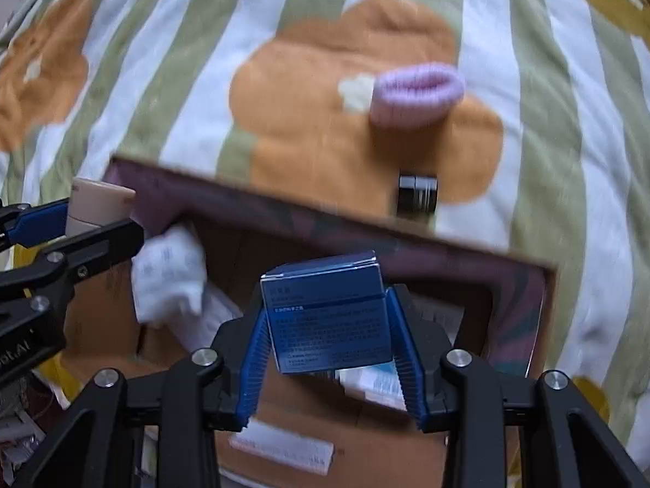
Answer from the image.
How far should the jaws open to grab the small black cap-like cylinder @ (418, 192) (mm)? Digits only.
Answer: 31
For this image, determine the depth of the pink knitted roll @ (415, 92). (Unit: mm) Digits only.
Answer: 248
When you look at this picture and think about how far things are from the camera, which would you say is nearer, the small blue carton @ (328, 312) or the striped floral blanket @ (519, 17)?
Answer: small blue carton
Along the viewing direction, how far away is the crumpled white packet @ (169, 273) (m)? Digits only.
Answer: 0.221
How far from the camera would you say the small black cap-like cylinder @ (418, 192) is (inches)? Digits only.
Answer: 10.0
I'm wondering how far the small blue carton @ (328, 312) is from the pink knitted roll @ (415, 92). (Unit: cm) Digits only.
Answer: 20.4
